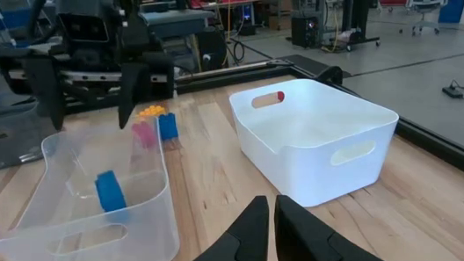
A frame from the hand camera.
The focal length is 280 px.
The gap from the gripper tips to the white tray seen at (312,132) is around 0.368m.
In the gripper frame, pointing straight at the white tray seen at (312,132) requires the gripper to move down.
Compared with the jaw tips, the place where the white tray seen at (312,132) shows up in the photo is higher.
